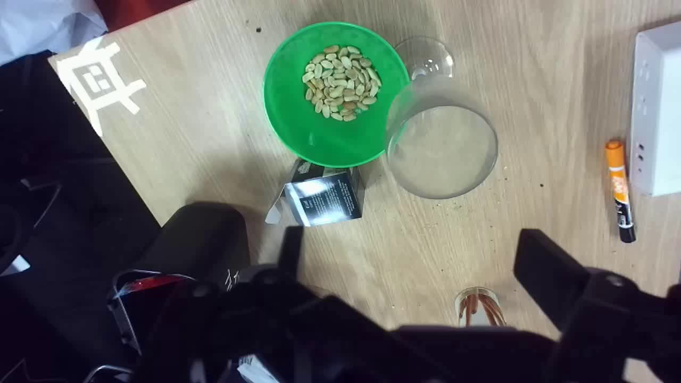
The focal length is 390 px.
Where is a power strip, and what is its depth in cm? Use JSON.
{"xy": [662, 114], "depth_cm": 39.5}
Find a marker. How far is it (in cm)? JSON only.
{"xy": [620, 192], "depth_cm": 49.2}
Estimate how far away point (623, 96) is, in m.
0.450
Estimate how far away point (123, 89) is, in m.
0.528
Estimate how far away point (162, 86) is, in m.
0.519
